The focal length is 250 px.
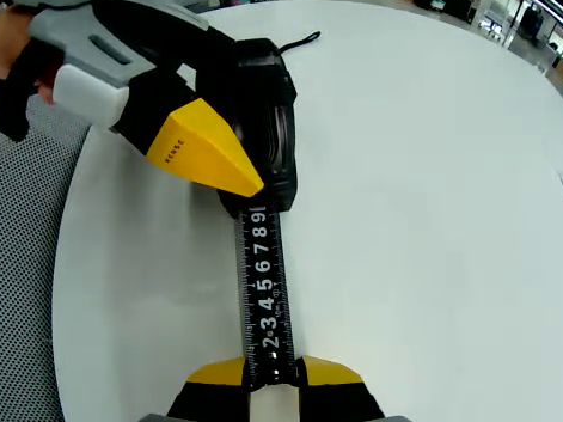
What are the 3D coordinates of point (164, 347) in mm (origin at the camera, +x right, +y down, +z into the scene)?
(-69, 78, 121)

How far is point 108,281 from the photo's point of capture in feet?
0.455

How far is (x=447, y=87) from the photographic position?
22.9 cm

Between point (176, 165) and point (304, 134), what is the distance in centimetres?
11.7

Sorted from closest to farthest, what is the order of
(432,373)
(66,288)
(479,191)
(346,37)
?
(432,373)
(66,288)
(479,191)
(346,37)

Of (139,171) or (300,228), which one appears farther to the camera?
(139,171)

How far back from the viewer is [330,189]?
164mm

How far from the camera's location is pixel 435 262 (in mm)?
140

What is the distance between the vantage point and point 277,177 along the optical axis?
123 mm

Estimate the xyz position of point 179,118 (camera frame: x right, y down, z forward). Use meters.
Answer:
(-0.036, -0.034, 0.081)

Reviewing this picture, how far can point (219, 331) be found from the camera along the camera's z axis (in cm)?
12.6

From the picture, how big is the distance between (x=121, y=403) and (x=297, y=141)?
0.222 m

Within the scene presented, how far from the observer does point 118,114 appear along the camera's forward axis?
76 millimetres

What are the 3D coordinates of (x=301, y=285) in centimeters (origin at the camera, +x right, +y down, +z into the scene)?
(1.2, 4.1, 13.7)

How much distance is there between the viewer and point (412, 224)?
6.00 inches

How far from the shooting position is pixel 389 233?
0.150 metres

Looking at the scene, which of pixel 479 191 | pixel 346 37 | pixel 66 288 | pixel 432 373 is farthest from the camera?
pixel 346 37

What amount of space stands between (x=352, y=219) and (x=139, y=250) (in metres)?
0.141

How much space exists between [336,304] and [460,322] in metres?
0.088

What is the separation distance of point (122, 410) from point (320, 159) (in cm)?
22.1

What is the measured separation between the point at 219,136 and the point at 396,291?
0.411 feet

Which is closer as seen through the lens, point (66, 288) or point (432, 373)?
point (432, 373)
